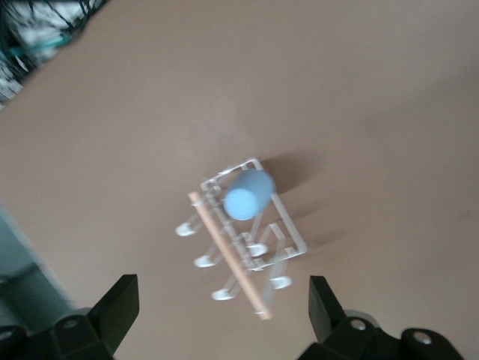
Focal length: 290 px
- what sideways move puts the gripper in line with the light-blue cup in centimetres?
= right 2.0
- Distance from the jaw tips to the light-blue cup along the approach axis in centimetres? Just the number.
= 28.0
